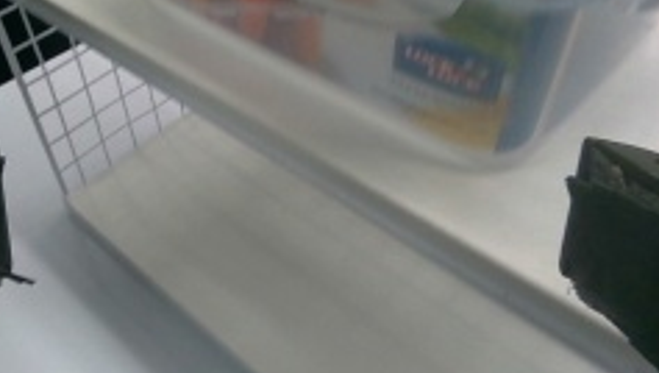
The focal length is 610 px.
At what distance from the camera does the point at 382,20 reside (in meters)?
0.165

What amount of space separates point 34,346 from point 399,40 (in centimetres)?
31.0

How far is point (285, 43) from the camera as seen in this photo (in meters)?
0.202

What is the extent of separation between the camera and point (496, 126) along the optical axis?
17.0cm

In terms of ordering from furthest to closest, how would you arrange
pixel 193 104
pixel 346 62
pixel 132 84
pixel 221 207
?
pixel 132 84 > pixel 221 207 > pixel 193 104 > pixel 346 62

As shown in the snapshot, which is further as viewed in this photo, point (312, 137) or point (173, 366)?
point (173, 366)

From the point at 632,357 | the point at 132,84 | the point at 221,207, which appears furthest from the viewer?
the point at 132,84

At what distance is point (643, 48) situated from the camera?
0.737 ft

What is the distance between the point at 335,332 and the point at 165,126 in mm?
235

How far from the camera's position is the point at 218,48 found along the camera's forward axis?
224 mm

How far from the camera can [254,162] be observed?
44.6 cm

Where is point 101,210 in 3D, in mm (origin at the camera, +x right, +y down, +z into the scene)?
(-161, 17, 412)

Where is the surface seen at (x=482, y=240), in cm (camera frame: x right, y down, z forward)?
(3.8, 1.3, 16.5)

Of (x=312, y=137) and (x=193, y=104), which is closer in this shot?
(x=312, y=137)

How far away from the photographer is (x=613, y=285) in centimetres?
9.1

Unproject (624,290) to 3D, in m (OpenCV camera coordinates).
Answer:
(0.039, 0.014, 0.089)

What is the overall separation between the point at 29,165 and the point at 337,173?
37.1cm

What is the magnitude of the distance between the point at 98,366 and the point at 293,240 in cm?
14.1

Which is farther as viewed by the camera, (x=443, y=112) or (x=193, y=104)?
(x=193, y=104)

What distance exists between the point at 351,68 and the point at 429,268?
0.224 metres

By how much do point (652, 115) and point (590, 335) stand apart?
0.084m

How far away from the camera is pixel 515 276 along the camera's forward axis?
15.9 cm

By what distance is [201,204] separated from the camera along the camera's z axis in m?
0.418
